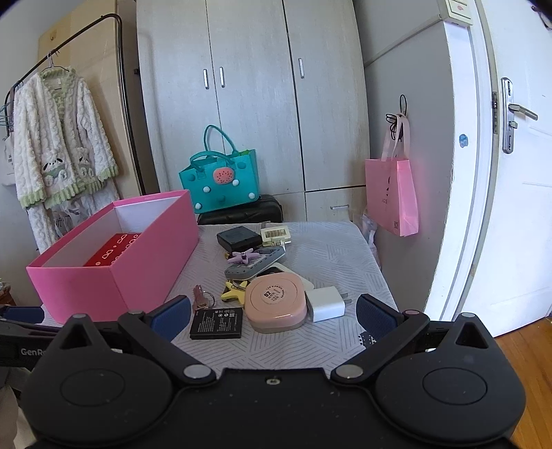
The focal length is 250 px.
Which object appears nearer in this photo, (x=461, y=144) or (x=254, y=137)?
(x=461, y=144)

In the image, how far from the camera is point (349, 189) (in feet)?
4.179

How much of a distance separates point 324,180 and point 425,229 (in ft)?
1.977

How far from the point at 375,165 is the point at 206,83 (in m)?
0.836

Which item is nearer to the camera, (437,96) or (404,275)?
(437,96)

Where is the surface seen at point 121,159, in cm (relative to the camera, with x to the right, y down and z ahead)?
(-83.1, -43.8, 118.9)

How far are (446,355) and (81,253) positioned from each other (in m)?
0.542

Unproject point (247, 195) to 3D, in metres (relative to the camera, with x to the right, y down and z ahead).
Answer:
(-0.103, -0.181, 1.060)

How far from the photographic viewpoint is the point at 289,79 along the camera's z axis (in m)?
1.018

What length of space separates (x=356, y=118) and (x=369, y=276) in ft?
3.368

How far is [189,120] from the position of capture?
3.480ft

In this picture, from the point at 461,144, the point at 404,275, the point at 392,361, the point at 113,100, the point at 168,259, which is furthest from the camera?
the point at 113,100

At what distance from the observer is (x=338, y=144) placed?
3.840ft

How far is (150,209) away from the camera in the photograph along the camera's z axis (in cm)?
51.4

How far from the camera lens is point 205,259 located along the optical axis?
0.455m

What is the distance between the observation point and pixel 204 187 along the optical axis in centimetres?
101.6

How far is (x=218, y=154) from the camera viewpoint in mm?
873
